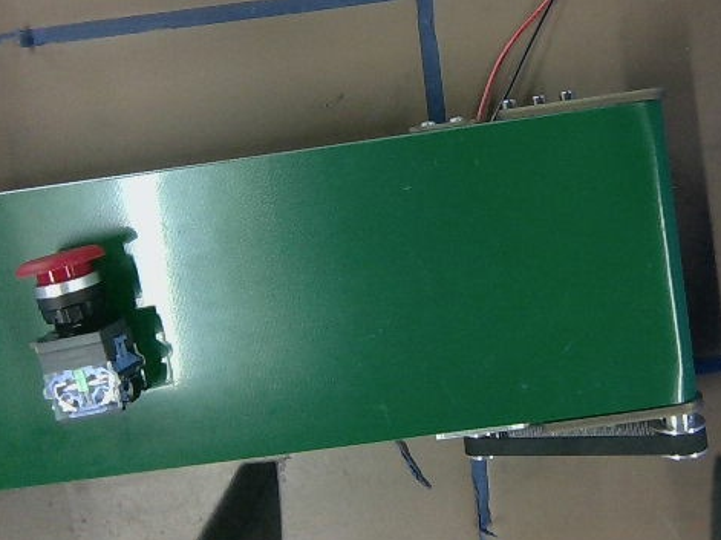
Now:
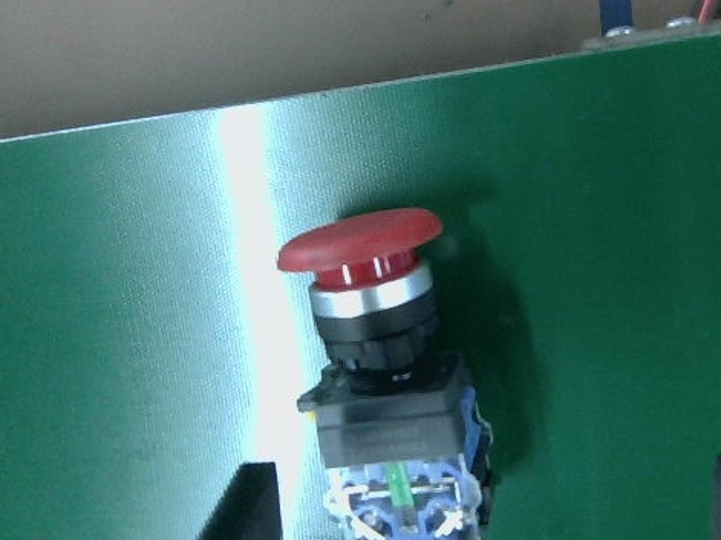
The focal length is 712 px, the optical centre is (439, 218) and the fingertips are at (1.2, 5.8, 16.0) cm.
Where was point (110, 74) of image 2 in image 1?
[116, 139]
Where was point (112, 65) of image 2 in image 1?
[118, 133]
